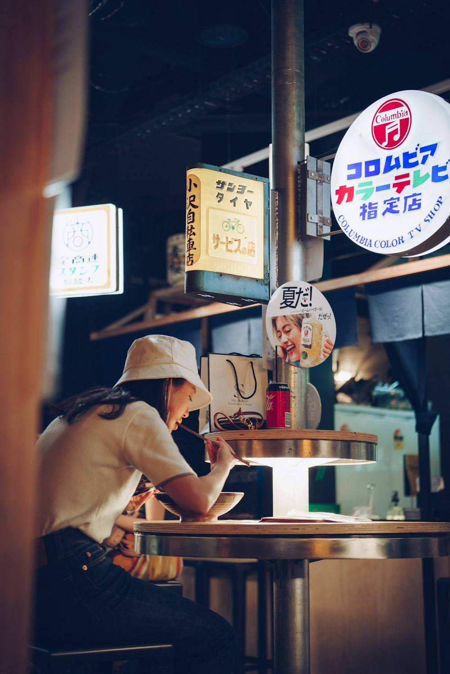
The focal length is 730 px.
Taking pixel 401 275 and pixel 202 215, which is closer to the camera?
pixel 202 215

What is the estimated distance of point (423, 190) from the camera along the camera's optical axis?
3.29 metres

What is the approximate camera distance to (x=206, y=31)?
5.49m

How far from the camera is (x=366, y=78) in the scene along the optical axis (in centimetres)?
642

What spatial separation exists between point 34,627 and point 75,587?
0.18 meters

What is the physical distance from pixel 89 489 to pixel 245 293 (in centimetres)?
160

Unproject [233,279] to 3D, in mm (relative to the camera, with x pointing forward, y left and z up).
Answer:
(3648, -42, 287)

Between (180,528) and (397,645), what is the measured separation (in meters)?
2.26

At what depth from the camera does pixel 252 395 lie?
3.54 meters

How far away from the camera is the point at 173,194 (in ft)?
30.4

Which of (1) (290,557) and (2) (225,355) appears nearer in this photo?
(1) (290,557)

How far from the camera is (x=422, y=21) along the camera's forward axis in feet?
17.0

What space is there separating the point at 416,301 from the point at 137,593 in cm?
361

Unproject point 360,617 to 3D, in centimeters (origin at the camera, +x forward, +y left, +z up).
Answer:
(404, -75, -156)

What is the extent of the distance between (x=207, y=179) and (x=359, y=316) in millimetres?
5469

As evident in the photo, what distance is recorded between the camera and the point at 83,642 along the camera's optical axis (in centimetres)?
218

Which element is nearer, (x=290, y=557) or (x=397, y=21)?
(x=290, y=557)

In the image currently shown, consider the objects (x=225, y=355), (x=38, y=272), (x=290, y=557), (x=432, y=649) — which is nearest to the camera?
(x=38, y=272)

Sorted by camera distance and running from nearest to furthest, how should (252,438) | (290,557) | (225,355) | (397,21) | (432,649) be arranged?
(290,557)
(252,438)
(225,355)
(432,649)
(397,21)

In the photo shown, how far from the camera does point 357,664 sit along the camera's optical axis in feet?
13.0

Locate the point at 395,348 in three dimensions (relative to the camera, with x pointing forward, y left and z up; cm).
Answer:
(600, -140, -10)

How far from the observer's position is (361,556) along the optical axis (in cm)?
241

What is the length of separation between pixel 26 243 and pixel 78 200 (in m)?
7.32
